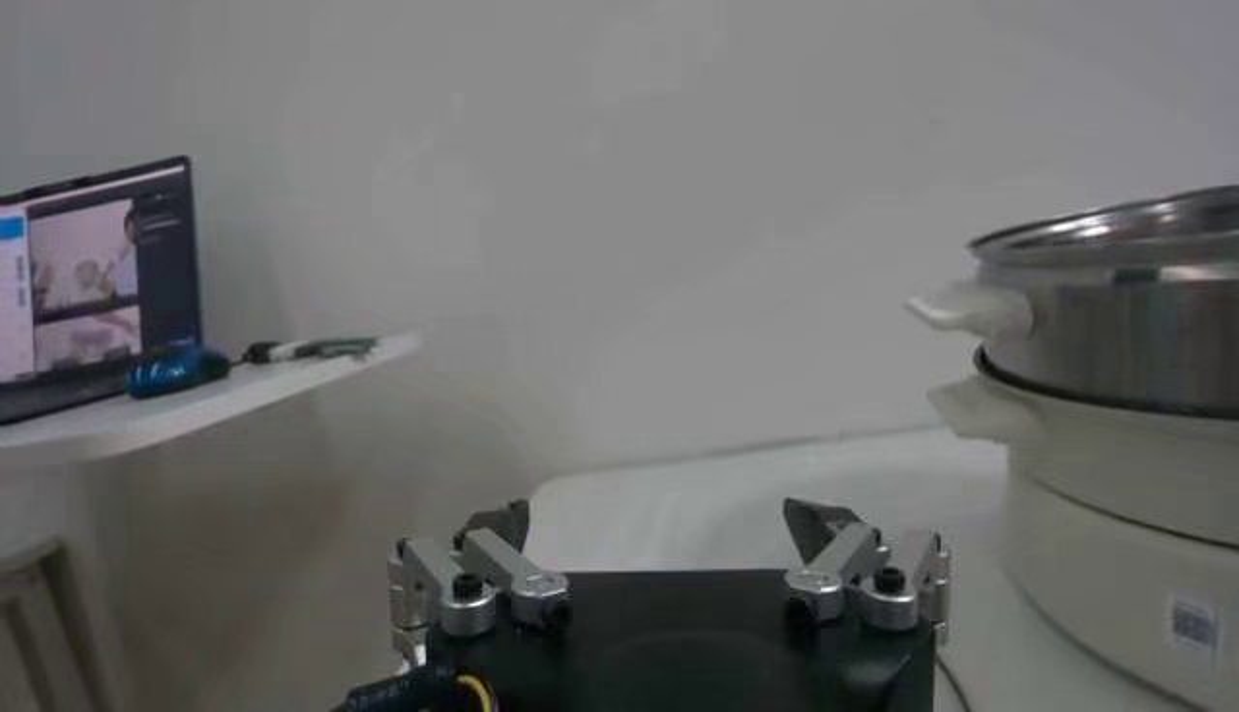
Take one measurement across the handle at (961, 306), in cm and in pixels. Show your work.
Actual span ~ 6.7 cm
Opposite edges: (915, 298), (1033, 319)
Apparent span = sqrt((1033 - 915)**2 + (319 - 298)**2) = 120 px
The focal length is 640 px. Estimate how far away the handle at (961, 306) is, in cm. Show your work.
Depth = focal length * actual span / apparent span = 640 * 6.7 / 120 = 35.7 cm
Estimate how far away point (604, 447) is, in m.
0.787
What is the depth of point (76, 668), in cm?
100.4
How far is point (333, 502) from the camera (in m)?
0.870
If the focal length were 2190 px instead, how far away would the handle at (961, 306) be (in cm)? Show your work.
Depth = focal length * actual span / apparent span = 2190 * 6.7 / 120 = 122.3 cm
